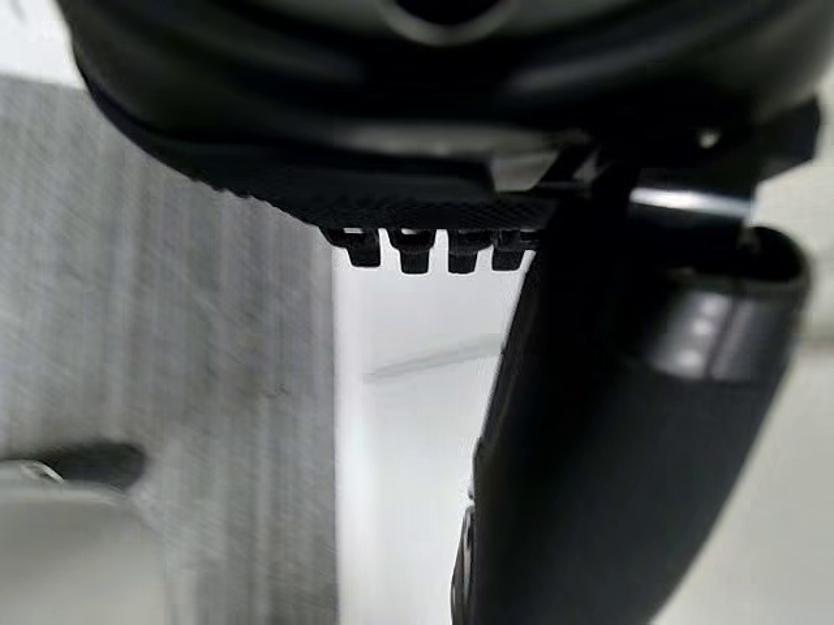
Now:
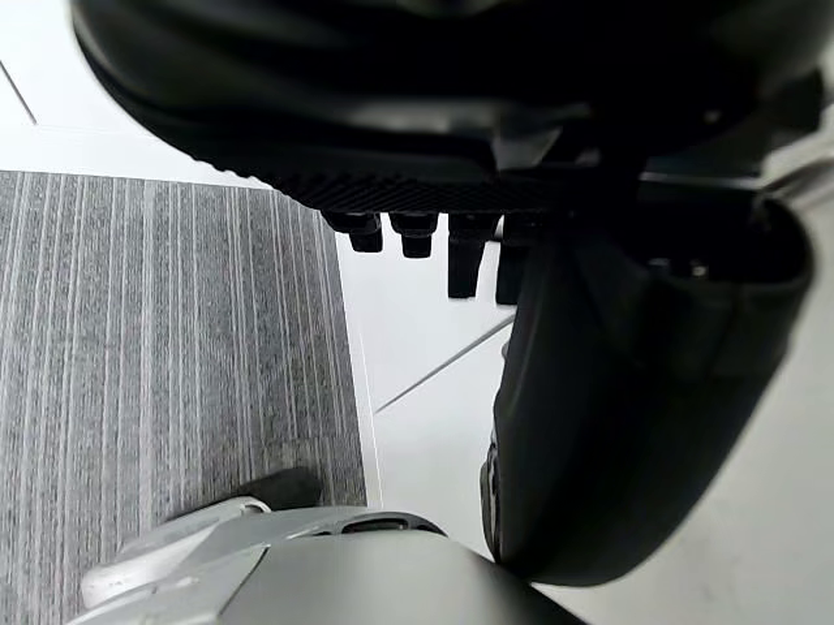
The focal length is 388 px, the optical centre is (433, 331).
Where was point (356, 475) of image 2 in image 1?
[328, 434]
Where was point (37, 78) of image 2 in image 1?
out of view
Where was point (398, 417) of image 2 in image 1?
[385, 390]
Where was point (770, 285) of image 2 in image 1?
on the gripper
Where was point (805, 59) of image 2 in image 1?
on the gripper
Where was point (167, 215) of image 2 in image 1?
hidden
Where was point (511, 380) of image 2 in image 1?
on the gripper
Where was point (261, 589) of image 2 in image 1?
out of view
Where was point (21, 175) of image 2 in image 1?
out of view
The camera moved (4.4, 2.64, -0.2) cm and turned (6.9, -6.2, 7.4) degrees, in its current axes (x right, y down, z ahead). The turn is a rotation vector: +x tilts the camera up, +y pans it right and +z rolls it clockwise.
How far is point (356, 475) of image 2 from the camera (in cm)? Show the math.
In image 1: (328, 434)
Lens distortion: small
Corrected for the turn = (328, 434) rotated by (-6.9, 6.2, -7.4) degrees = (386, 493)
Shift in x = 386 - 356 = 30 px
Pixels from centre = 386 - 433 = -47 px
Depth = (focal length × move right - pixels from centre × move ahead) / shift = (388 × 4.4 - (-47) × (-0.2)) / 30 = (1707.2 - 9.4) / 30 = 1697.8 / 30 = 56.6 cm
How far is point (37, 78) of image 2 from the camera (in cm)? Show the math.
In image 1: out of view, so can't triangulate
Estimated depth ≈ 43.8 cm
